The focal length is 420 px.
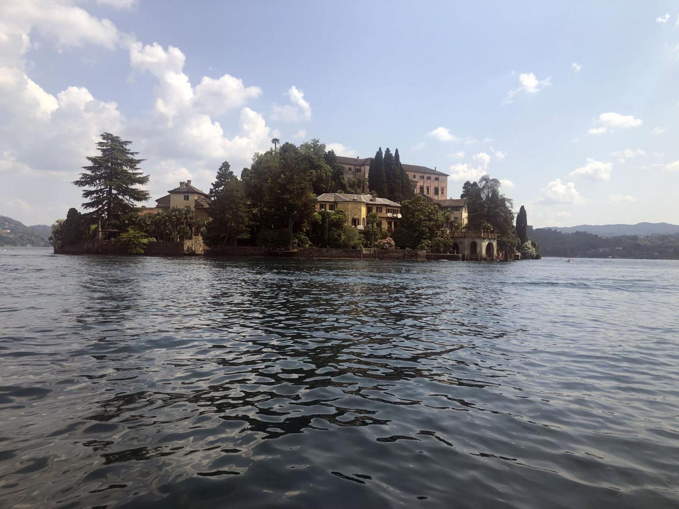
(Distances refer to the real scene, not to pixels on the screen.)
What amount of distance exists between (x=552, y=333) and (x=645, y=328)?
4.78 m

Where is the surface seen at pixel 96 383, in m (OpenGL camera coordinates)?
(-4.35, -2.30, -7.46)

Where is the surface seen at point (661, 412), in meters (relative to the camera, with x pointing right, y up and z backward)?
(5.38, -2.65, -6.97)

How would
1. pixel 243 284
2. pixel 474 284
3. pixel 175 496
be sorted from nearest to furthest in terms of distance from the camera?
pixel 175 496 < pixel 243 284 < pixel 474 284

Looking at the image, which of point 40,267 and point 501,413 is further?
point 40,267

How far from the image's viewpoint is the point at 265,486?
4.32 m

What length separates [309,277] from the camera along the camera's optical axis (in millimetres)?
36844

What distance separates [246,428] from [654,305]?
26.3 meters

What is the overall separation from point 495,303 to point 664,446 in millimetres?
17088

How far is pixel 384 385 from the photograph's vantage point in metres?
7.90

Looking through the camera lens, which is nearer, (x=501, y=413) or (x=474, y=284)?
(x=501, y=413)

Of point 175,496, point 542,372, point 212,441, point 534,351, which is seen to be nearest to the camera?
point 175,496

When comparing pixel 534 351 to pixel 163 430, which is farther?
pixel 534 351

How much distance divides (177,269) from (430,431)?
41674 mm

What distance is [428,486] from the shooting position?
14.5ft

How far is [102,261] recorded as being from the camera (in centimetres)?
5453

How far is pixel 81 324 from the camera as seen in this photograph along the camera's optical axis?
1302 cm

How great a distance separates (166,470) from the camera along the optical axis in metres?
4.56

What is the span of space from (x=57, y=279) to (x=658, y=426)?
32936 millimetres

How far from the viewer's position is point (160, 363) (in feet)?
29.2

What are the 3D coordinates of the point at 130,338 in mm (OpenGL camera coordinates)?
(-5678, -2270, -11320)

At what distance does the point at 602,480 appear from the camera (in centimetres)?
467

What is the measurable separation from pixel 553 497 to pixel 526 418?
229 centimetres
